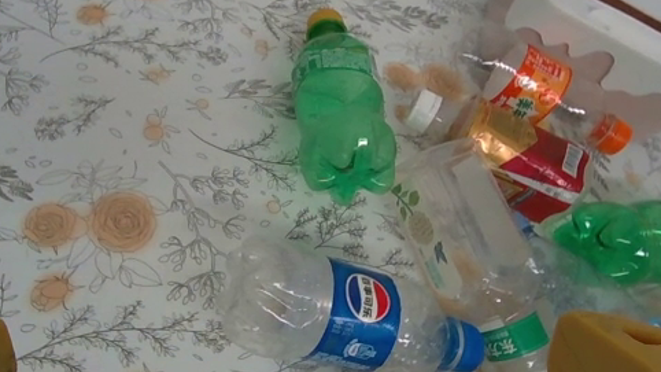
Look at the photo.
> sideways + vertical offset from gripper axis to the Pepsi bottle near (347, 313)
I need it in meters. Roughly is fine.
You'd move 0.04 m to the right and 0.12 m down.
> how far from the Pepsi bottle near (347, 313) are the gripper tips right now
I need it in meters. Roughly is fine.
Distance is 0.19 m.
